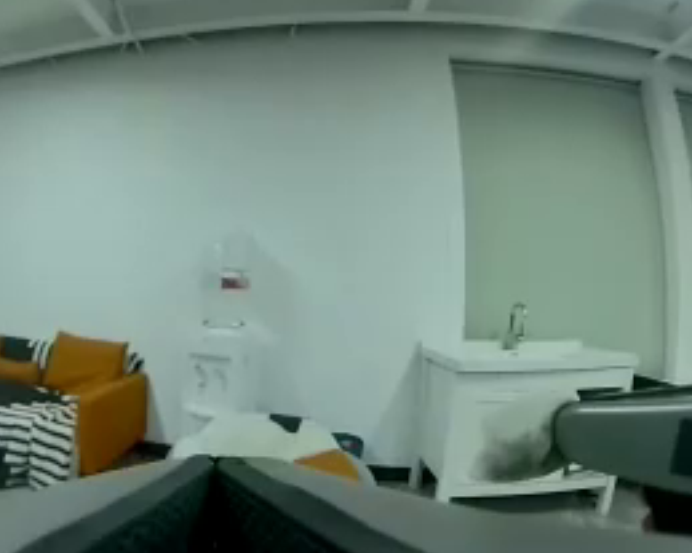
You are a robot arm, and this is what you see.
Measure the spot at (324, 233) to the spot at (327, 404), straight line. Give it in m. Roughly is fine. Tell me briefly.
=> Just about 0.9 m.
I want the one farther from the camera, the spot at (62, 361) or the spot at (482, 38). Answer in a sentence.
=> That would be the spot at (482, 38).
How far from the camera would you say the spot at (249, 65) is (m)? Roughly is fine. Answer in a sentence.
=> The spot at (249, 65) sits about 2.3 m away.
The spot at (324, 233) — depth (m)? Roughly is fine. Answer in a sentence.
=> I'd say 2.3 m.
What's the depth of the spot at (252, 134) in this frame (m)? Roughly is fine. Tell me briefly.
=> About 2.2 m from the camera.
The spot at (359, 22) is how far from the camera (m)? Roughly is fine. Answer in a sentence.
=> The camera is 2.3 m from the spot at (359, 22).
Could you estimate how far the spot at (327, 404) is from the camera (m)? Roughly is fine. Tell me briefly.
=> 2.2 m from the camera.
